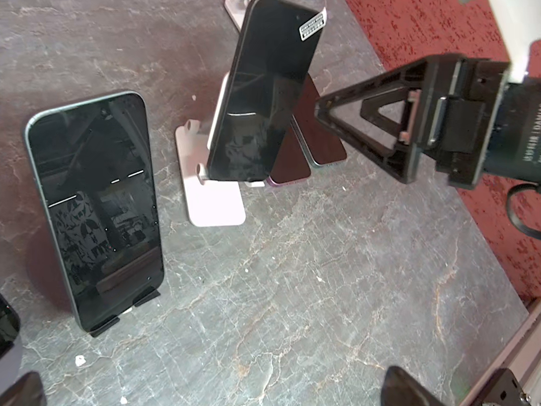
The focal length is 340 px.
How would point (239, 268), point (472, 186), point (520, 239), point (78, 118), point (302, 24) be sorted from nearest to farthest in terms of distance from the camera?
point (78, 118)
point (472, 186)
point (302, 24)
point (239, 268)
point (520, 239)

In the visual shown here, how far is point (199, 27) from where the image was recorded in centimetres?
45.1

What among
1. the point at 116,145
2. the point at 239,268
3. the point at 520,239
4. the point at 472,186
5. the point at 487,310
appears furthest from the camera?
the point at 520,239

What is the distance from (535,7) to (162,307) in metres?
0.314

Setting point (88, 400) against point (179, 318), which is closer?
point (88, 400)

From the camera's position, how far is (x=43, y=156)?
0.154 meters

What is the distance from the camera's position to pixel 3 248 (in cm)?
23.1

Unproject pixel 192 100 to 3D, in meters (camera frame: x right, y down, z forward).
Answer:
(-0.095, -0.115, 0.396)

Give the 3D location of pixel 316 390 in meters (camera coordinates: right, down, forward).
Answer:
(0.041, 0.170, 0.346)

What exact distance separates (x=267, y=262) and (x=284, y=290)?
0.032m

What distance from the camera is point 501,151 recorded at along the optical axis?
221 millimetres

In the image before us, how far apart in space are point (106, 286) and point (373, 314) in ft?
1.049

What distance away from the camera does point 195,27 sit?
0.446 m

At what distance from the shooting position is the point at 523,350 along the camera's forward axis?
1.885ft

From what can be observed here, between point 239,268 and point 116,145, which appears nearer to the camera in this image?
point 116,145

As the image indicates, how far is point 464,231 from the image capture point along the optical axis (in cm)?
62.0

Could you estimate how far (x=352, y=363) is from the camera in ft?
1.259

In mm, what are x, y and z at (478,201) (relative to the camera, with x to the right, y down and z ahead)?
(375, -4, 705)

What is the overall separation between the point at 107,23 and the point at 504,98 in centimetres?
37.9

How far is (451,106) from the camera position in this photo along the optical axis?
8.14 inches

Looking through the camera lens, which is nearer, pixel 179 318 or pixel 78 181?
pixel 78 181

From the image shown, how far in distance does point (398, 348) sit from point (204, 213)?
0.275 meters
